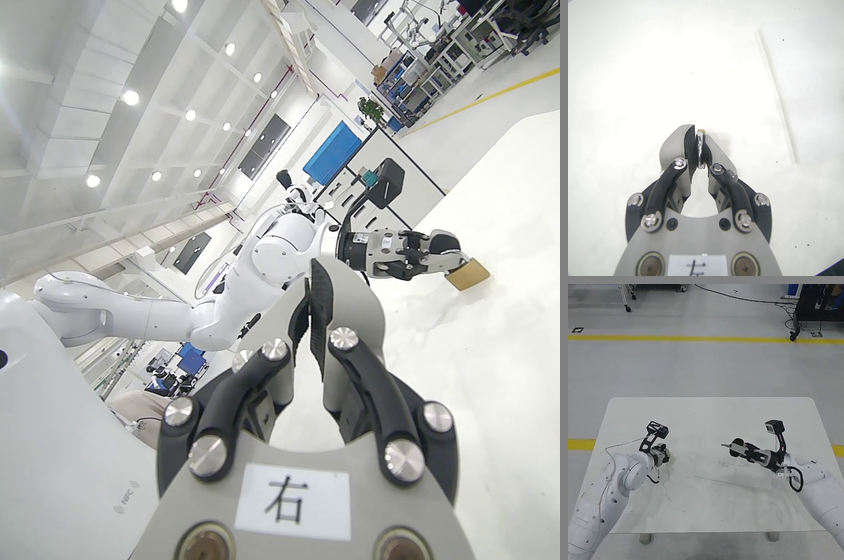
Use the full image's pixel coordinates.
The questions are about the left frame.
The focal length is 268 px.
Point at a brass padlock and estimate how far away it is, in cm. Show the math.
Location: (467, 273)
Opposite edges: (454, 285), (482, 266)
Size in the image = sqrt((482 - 454)**2 + (285 - 266)**2) = 34 px
Actual size ~ 4.3 cm
Distance = focal length * actual size / size in the image = 268 * 4.3 / 34 = 33.9 cm
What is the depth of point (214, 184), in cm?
591.9
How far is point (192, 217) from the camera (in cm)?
586.3
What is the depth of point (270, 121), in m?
5.604
